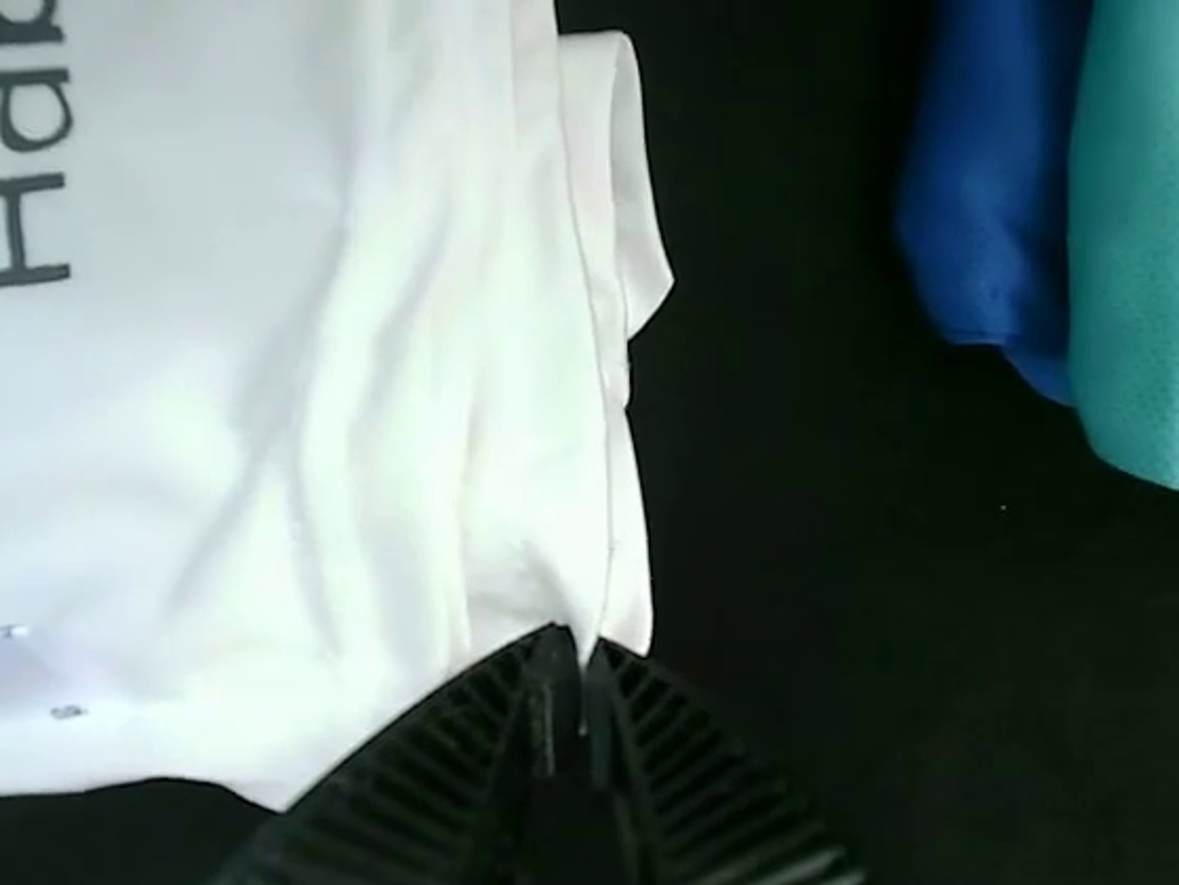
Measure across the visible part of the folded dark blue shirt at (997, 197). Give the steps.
Real size ≈ 2.6 cm
Edge pixels: (900, 193), (1066, 201)
Size in pixels = √((1066 − 900)² + (201 − 193)²) = 166 px
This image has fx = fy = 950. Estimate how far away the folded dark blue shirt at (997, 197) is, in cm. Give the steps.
Depth = focal length × real size ÷ size in pixels = 950 × 2.6 ÷ 166 = 14.9 cm
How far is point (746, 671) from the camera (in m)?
0.19
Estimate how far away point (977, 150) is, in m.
0.15
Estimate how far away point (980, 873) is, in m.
0.20
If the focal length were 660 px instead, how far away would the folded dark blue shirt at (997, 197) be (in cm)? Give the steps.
Depth = focal length × real size ÷ size in pixels = 660 × 2.6 ÷ 166 = 10.3 cm
